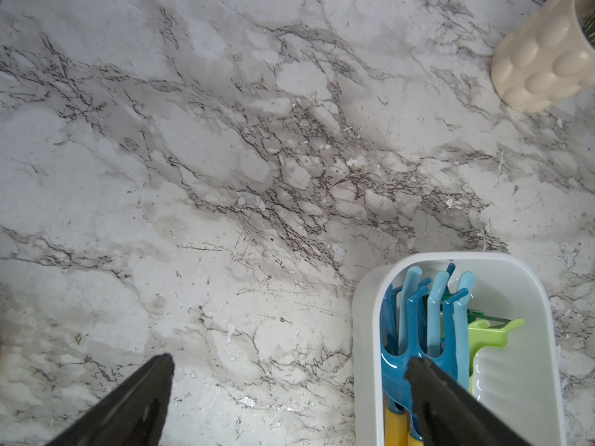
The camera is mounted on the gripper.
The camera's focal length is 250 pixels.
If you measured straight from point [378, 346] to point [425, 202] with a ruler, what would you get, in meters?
Approximately 0.167 m.

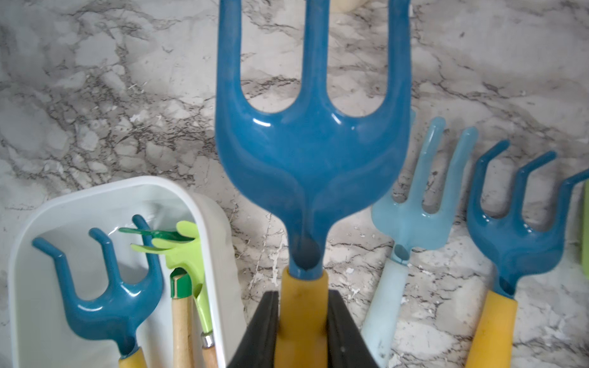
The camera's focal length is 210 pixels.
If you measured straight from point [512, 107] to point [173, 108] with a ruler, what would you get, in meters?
Approximately 0.319 m.

